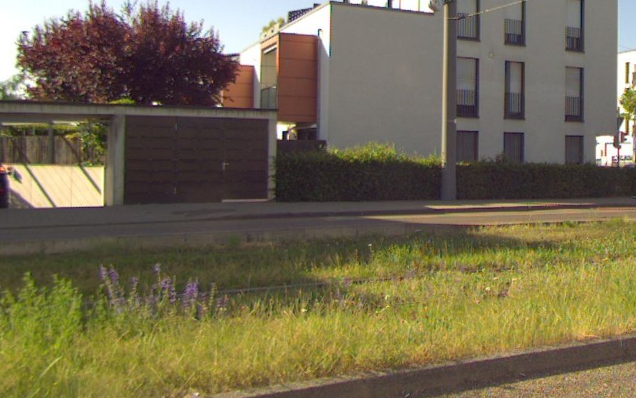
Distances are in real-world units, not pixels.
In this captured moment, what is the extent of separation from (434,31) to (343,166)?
8175 millimetres

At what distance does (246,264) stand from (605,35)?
87.7 ft

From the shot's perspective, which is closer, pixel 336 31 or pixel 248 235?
pixel 248 235

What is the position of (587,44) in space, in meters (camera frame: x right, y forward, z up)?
(11.66, 31.18, 6.44)

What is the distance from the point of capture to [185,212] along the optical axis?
1875 cm

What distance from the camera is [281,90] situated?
1093 inches

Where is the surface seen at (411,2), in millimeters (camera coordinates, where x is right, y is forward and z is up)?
(3771, 30363, 7722)

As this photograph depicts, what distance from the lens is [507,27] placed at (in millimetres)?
29793

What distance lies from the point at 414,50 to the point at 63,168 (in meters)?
13.1

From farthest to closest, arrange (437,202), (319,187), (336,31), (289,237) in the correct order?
(336,31), (319,187), (437,202), (289,237)

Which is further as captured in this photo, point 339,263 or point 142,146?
point 142,146

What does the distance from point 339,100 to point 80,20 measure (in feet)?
31.0

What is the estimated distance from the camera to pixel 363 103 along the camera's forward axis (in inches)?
1084

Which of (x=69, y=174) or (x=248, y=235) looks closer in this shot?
(x=248, y=235)

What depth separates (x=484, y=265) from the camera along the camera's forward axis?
31.1 ft

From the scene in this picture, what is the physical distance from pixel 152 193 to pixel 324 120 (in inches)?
294

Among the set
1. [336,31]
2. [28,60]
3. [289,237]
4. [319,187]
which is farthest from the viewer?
[28,60]

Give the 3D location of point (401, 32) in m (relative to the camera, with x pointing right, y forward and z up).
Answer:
(3.12, 27.93, 5.98)

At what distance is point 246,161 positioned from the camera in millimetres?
22484

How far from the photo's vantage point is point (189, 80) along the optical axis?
92.1ft

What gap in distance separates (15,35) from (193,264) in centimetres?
2710

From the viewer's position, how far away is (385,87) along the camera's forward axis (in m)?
27.8

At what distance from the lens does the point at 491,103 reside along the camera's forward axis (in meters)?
29.6
